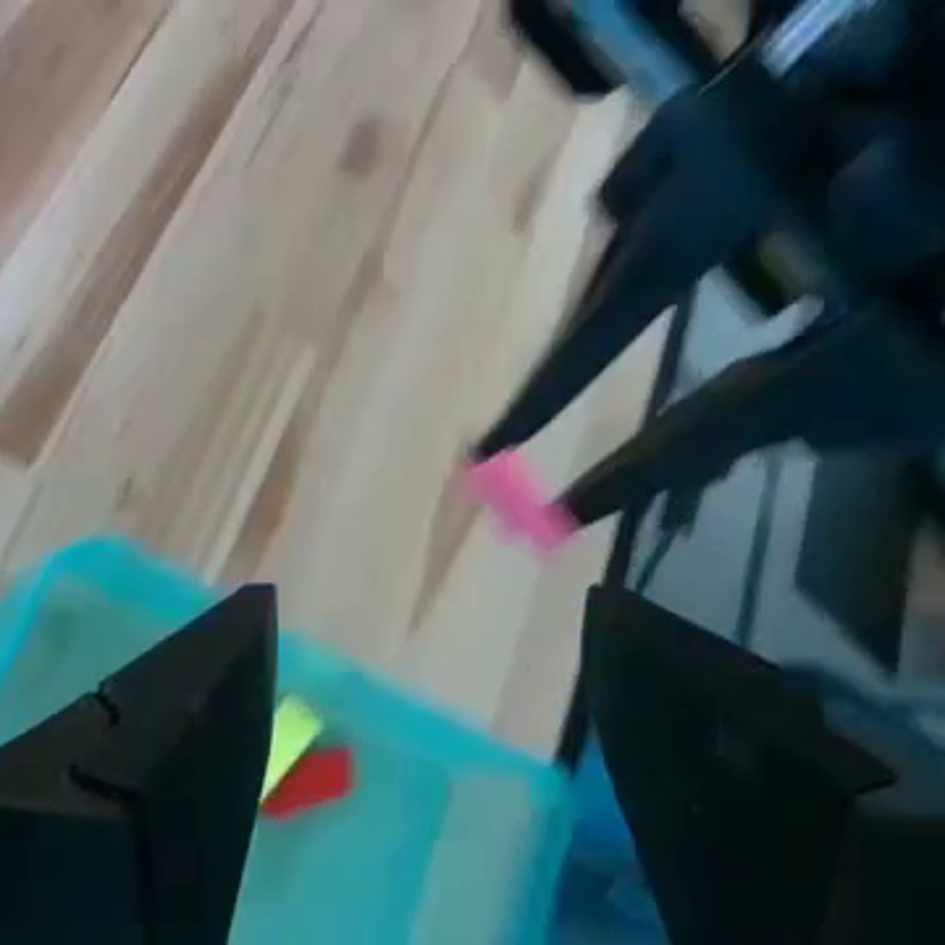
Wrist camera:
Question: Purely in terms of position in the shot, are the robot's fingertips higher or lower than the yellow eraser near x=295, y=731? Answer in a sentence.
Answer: In the shot, the robot's fingertips appear higher than the yellow eraser near x=295, y=731.

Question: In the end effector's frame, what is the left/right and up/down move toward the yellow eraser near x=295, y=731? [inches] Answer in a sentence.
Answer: Aligning the claw with the yellow eraser near x=295, y=731 in gripper coordinates takes 1.6 in left and 6.6 in down.

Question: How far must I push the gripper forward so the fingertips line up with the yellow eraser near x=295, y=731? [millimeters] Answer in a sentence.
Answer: Along where the gripper points, the separation between its tips and the yellow eraser near x=295, y=731 is 205 mm.

